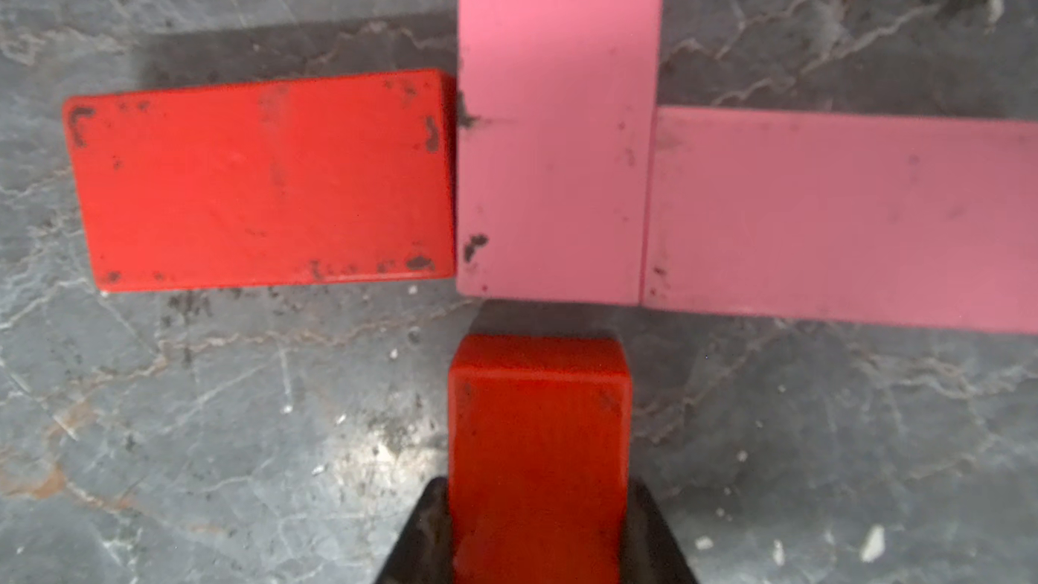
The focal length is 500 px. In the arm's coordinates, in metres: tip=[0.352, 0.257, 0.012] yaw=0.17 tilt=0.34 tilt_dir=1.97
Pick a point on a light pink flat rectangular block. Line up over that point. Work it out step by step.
Light pink flat rectangular block: at (558, 79)
Spot straight below the gripper: (543, 502)
Error right in the picture ≈ 0.002 m
Error up in the picture ≈ 0.072 m
Picture right, in the arm's axes = (cos(yaw), sin(yaw)) = (cos(0.17), sin(0.17)) = (0.986, 0.169)
Picture up, in the arm's axes = (-sin(yaw), cos(yaw)) = (-0.169, 0.986)
Move = error right × picture right + error up × picture up = 0.002 × (0.986, 0.169) + 0.072 × (-0.169, 0.986) = (-0.010, 0.071) m
Goal = tip + move = (0.352, 0.257) + (-0.010, 0.071) = (0.342, 0.328) m
Distance to move = √((-0.010)² + 0.071²) = 0.072 m
Lined up to begin with (within 0.02 m)? 0.072 ≥ 0.02, so no
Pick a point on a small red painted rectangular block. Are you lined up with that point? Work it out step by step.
Small red painted rectangular block: at (535, 448)
Spot straight below the gripper: (543, 502)
Error right in the picture ≈ -0.001 m
Error up in the picture ≈ 0.017 m
Picture right, in the arm's axes = (cos(yaw), sin(yaw)) = (cos(0.17), sin(0.17)) = (0.986, 0.169)
Picture up, in the arm's axes = (-sin(yaw), cos(yaw)) = (-0.169, 0.986)
Move = error right × picture right + error up × picture up = -0.001 × (0.986, 0.169) + 0.017 × (-0.169, 0.986) = (-0.004, 0.017) m
Goal = tip + move = (0.352, 0.257) + (-0.004, 0.017) = (0.348, 0.274) m
Distance to move = √((-0.004)² + 0.017²) = 0.017 m
Lined up (within 0.02 m)? 0.017 < 0.02, so yes
